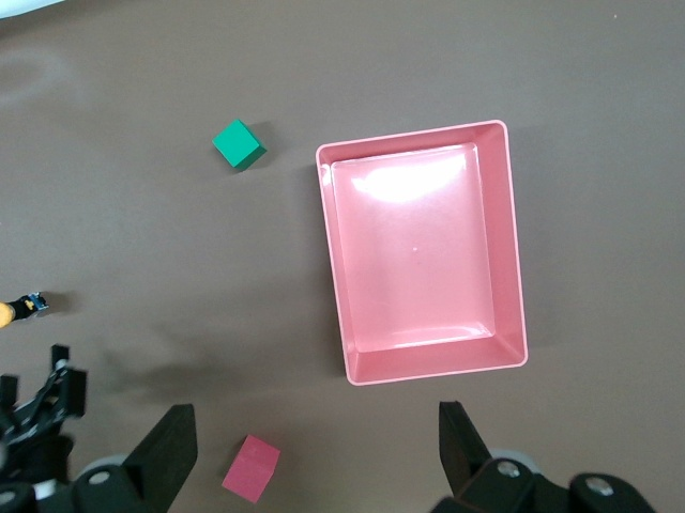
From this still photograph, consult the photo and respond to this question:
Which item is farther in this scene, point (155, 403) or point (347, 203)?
point (155, 403)

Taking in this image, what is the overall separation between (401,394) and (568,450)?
0.284 metres

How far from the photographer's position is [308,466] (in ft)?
2.244

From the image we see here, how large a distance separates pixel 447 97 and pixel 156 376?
24.94 inches

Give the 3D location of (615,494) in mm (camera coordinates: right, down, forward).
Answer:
(60, 52, 91)

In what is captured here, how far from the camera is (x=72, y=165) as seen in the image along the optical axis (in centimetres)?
64.0

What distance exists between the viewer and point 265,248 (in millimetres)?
642

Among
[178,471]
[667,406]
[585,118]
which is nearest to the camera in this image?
[178,471]

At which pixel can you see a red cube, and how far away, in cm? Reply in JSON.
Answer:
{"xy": [252, 468], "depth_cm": 62.8}

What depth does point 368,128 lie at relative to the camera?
61.2cm

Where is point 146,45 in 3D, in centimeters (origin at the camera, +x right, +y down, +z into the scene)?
(-29.7, -31.8, 61.2)

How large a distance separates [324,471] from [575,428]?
411 mm

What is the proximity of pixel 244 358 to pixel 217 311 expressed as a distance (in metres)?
0.087

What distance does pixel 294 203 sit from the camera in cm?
63.1

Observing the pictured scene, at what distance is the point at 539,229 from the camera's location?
2.030ft

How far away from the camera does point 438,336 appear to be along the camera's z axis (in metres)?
0.645

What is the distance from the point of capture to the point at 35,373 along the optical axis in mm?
685

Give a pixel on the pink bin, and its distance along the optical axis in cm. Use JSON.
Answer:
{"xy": [423, 374], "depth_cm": 56.2}

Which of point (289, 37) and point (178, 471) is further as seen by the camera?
point (289, 37)
